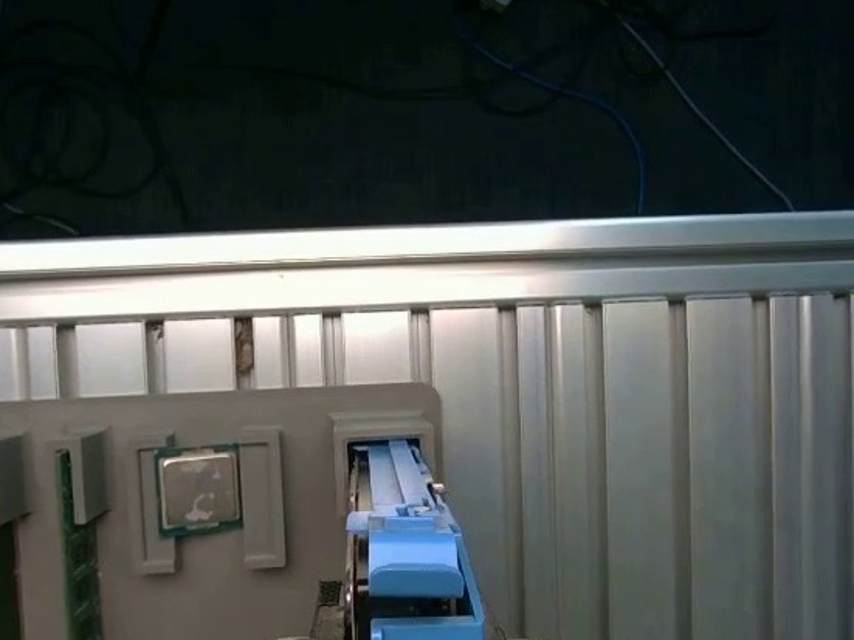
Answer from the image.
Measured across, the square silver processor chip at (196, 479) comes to 3.2 cm.
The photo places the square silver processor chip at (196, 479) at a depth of 26.2 cm.
